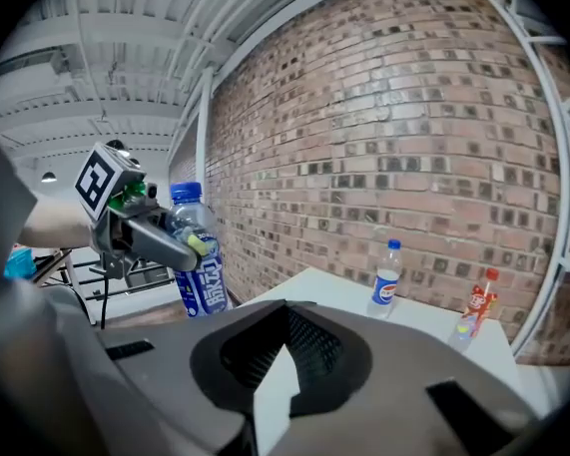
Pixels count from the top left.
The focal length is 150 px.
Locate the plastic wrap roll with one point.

There isn't a plastic wrap roll in this view.

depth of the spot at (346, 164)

About 533 mm.

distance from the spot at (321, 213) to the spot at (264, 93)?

About 878 mm.

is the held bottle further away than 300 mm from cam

No.

